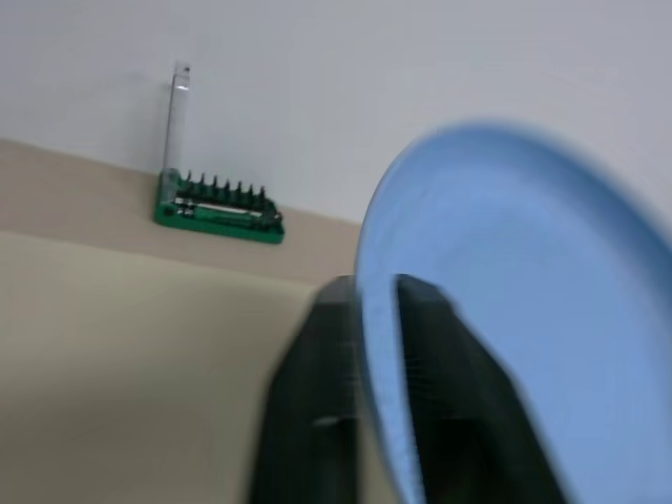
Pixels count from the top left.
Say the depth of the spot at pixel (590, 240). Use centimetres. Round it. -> Approximately 19cm
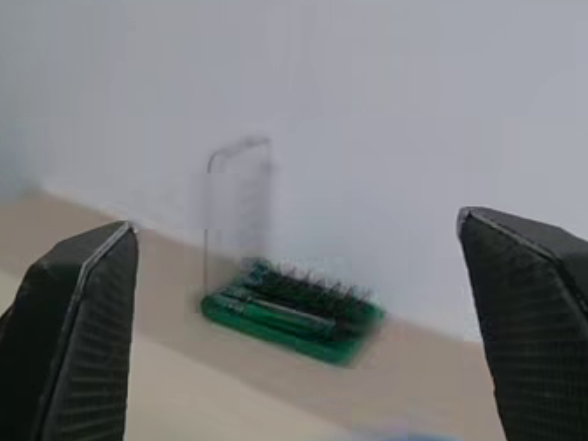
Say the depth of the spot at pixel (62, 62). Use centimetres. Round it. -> Approximately 78cm
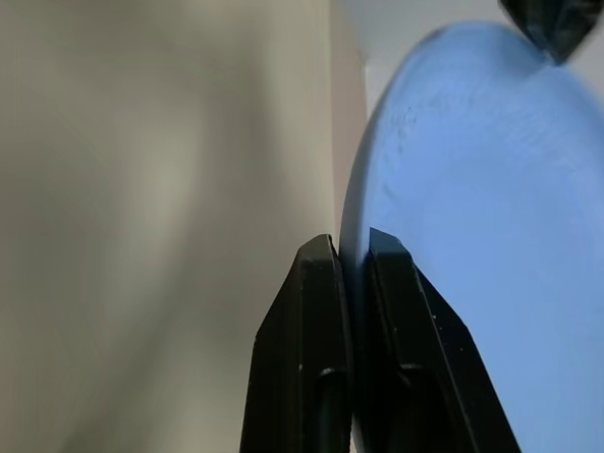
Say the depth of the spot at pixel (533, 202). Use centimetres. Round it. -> Approximately 17cm
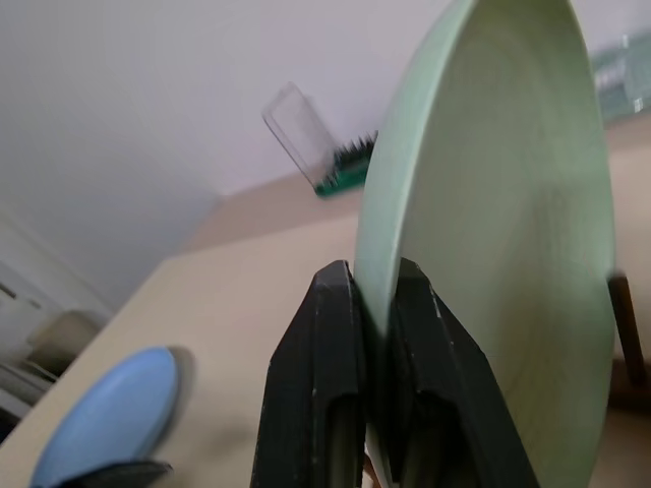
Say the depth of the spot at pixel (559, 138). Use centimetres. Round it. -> Approximately 18cm
